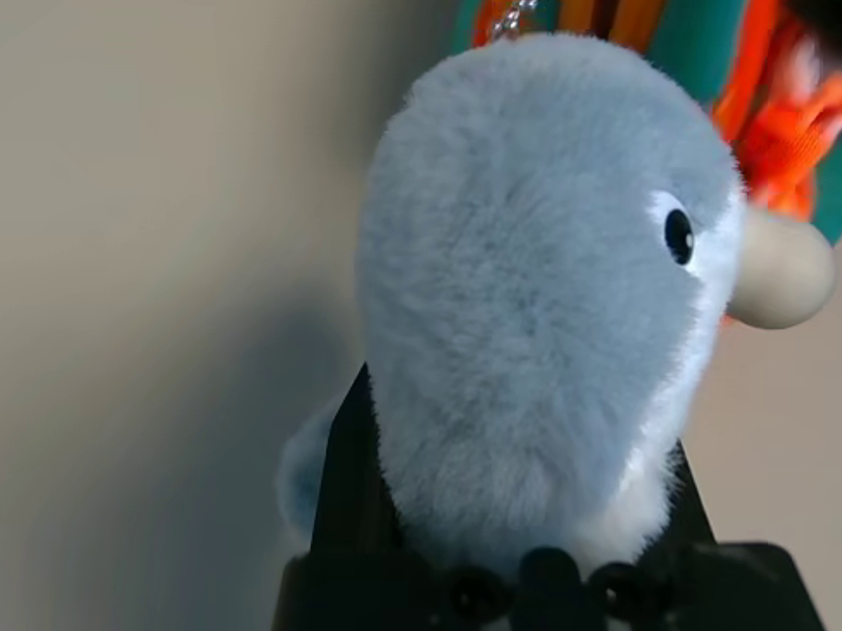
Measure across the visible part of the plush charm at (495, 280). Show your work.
Physical size ≈ 4.2 cm
Edge pixels: (369, 190), (685, 415)
Size in pixels = √((685 - 369)² + (415 - 190)²) = 388 px
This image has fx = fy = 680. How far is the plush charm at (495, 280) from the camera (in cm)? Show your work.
Distance from the camera = focal length × physical size / size in pixels = 680 × 4.2 / 388 = 7.4 cm
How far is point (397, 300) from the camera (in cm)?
7.3
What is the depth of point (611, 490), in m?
0.068
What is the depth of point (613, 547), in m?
0.069
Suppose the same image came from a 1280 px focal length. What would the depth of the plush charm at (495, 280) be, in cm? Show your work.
Distance from the camera = focal length × physical size / size in pixels = 1280 × 4.2 / 388 = 13.9 cm
